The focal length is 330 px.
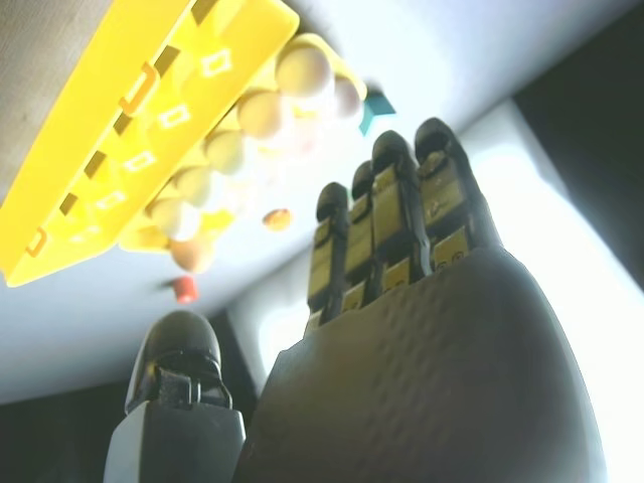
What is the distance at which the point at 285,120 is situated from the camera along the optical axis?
215 millimetres

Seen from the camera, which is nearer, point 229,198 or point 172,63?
point 172,63

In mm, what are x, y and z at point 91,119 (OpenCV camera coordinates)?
(-121, -66, 156)

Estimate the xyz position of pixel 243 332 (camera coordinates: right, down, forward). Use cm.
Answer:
(-23.0, 17.2, 75.3)

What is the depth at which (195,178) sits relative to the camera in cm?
24.4

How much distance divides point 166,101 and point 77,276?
0.22 meters

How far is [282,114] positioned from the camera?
0.21 m

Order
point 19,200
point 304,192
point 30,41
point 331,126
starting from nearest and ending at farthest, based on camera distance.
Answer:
point 30,41 < point 19,200 < point 331,126 < point 304,192

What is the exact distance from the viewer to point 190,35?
0.534ft

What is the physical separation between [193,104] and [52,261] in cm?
14.3

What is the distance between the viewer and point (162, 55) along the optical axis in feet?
0.56

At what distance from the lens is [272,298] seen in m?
0.71

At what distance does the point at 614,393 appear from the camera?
1.622ft

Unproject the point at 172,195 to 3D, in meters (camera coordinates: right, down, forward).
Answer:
(-0.135, -0.048, 0.259)

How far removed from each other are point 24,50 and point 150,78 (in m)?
0.05

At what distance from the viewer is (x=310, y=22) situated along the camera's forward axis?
0.21 metres

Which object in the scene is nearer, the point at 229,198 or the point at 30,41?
the point at 30,41

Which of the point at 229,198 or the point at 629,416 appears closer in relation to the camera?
the point at 229,198

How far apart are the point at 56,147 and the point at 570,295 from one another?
2.103 ft

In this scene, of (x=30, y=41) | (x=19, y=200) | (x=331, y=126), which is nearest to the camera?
(x=30, y=41)

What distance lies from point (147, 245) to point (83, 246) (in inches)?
2.31

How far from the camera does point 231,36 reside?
6.88 inches

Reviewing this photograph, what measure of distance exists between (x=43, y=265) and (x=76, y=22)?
15.6 cm
